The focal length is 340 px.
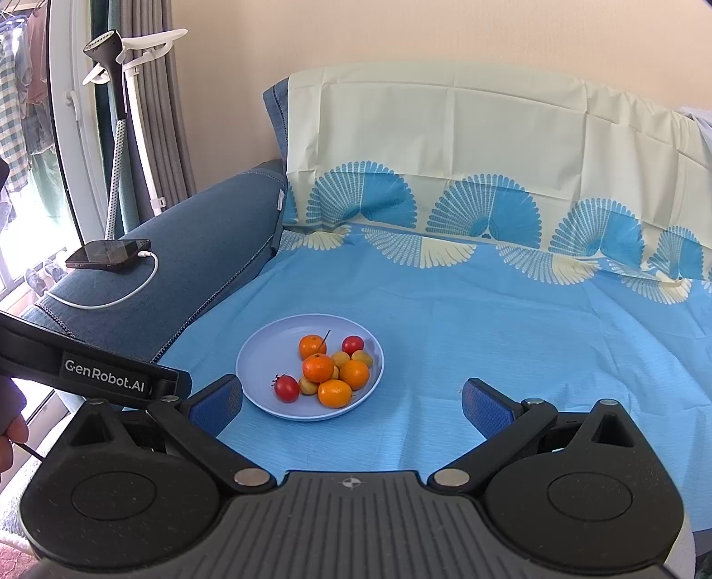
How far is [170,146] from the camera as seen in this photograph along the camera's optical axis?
942 millimetres

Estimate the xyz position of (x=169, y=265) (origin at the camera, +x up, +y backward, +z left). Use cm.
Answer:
(3.9, -46.0, 28.3)

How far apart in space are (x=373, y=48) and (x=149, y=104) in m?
0.69

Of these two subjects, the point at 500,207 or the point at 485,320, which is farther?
the point at 500,207

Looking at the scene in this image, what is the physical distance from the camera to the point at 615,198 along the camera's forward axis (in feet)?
1.97

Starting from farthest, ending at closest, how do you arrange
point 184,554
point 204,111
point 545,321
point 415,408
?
point 204,111 → point 545,321 → point 415,408 → point 184,554

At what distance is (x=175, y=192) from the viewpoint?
1.01 m

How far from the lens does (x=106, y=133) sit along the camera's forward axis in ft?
2.38

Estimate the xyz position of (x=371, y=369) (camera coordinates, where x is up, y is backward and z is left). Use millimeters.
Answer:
(-104, -434, -20)

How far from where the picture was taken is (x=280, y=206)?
0.78 m

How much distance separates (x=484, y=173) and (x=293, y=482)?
75.6 cm

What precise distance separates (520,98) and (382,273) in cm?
50.6

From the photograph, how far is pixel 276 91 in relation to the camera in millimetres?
746

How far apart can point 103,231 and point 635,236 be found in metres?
1.64

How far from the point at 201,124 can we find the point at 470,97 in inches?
34.19

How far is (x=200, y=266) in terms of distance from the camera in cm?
52.4

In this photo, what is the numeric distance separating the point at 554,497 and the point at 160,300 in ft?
1.64

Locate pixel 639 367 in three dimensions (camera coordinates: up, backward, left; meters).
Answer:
(-0.120, -0.386, -0.451)

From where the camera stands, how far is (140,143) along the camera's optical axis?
2.418ft

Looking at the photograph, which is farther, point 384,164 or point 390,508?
point 384,164

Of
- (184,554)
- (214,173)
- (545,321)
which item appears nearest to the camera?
(184,554)

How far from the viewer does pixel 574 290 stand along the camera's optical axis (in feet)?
1.89
